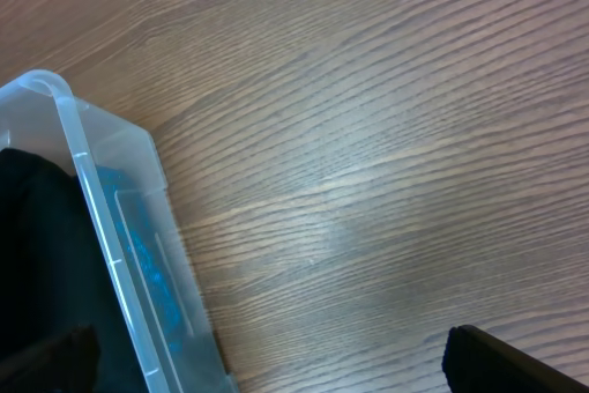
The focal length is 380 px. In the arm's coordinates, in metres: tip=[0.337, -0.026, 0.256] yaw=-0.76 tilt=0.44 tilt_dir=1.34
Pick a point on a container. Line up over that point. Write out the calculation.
Container: at (32, 119)
Spot straight below the gripper: (338, 231)
Offset right in the image ≈ -0.254 m
Offset up in the image ≈ 0.097 m
Image right, in the arm's axes = (cos(yaw), sin(yaw)) = (cos(-0.76), sin(-0.76)) = (0.725, -0.689)
Image up, in the arm's axes = (-sin(yaw), cos(yaw)) = (0.689, 0.725)
Move = offset right · image right + offset up · image up = -0.254 · (0.725, -0.689) + 0.097 · (0.689, 0.725) = (-0.117, 0.245) m
New position = tip + move = (0.337, -0.026) + (-0.117, 0.245) = (0.220, 0.219) m
Length of the move = √((-0.117)² + 0.245²) = 0.272 m
Lined up before the move (within 0.02 m)? 0.272 ≥ 0.02, so no
